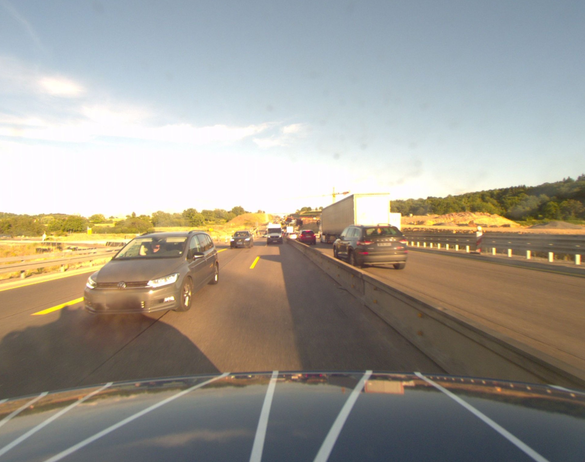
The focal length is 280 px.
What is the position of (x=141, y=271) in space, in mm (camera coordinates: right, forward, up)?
(-2907, 5107, -775)

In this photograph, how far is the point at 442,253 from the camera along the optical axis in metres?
16.7

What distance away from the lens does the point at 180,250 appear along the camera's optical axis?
21.8ft

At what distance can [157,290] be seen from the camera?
483cm

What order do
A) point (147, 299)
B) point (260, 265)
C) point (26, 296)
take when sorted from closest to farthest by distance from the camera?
point (147, 299)
point (26, 296)
point (260, 265)

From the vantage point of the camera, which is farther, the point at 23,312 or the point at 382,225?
the point at 382,225

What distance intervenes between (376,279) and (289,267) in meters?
5.35

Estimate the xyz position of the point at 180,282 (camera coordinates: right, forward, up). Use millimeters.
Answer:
(-2183, 5211, -1002)

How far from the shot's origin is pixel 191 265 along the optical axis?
5.88 meters

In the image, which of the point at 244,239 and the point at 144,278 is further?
the point at 244,239

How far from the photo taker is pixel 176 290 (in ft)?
16.2

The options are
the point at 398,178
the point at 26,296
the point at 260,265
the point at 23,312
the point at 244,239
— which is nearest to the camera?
the point at 23,312

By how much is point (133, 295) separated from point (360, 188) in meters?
15.9

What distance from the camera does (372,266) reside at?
774 centimetres

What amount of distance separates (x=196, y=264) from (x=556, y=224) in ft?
157

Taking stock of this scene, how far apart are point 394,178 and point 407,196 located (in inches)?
56.5

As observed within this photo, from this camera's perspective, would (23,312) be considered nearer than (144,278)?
No

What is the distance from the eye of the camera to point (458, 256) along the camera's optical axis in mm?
15256

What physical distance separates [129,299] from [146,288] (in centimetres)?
32

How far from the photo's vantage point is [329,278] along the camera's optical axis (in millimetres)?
8826

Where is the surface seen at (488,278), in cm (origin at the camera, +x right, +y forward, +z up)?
(600, 890, -146)

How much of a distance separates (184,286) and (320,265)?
6.63 meters

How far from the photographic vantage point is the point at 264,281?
29.7ft
